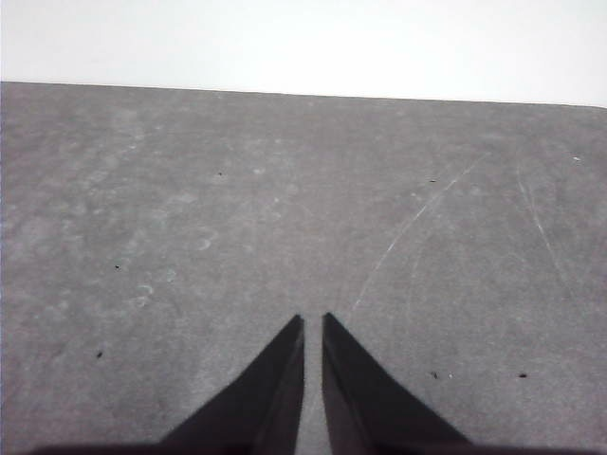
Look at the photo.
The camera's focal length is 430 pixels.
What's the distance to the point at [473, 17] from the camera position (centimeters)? 61.5
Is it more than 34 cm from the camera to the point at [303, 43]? yes
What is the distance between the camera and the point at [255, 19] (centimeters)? 62.8
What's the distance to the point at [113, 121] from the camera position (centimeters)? 56.4
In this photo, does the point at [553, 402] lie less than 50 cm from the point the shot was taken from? yes
